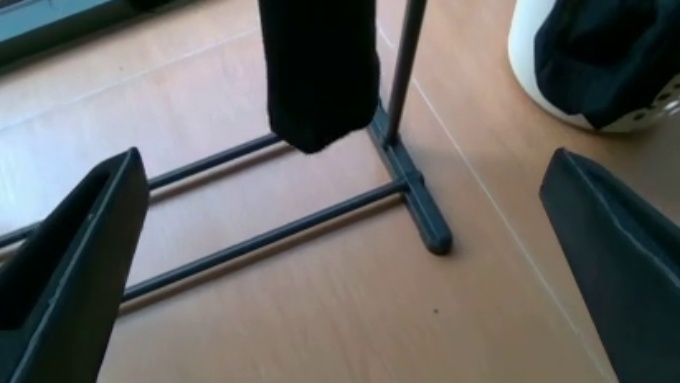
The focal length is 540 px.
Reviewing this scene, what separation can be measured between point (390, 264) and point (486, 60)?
44.6 centimetres

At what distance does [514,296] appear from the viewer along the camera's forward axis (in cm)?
84.9

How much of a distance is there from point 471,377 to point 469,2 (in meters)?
0.713

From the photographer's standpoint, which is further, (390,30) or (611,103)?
(390,30)

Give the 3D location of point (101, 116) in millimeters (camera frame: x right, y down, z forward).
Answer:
(-440, -139, 974)

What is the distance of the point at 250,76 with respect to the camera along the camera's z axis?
3.322ft

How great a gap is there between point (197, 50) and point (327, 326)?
58.4cm

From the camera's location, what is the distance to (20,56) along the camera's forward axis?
3.344 ft

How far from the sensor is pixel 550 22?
2.346ft

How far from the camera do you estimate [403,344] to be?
0.813 m

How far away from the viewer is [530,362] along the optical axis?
31.68 inches

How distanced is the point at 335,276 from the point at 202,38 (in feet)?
1.774

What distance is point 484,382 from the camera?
791mm

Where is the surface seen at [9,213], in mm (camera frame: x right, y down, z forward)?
(-565, 38, 889)

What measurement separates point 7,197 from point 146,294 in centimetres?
32.1

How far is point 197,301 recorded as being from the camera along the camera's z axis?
2.738 ft

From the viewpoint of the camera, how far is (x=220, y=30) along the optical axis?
1.052 m

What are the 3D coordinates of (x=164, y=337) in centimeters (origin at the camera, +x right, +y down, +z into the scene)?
(-26.7, 22.3, 80.8)

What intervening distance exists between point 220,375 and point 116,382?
154 millimetres
